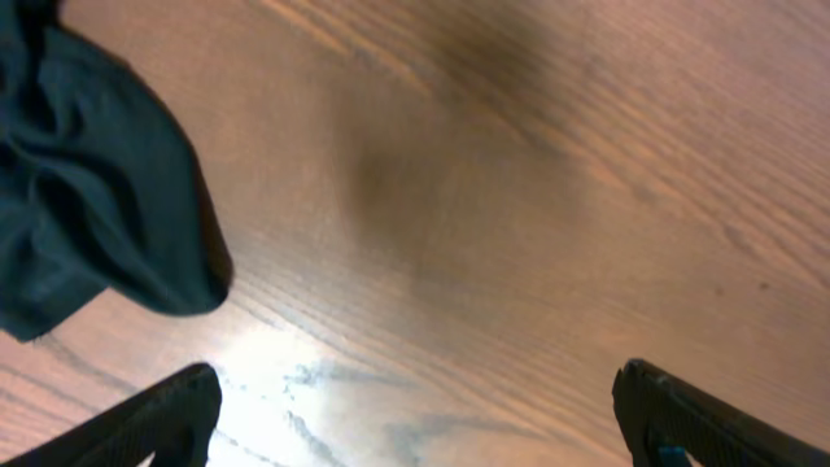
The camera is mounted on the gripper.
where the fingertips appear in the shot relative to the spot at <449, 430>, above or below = Above
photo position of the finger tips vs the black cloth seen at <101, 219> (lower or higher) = Lower
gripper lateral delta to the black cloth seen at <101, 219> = Left by 18 cm
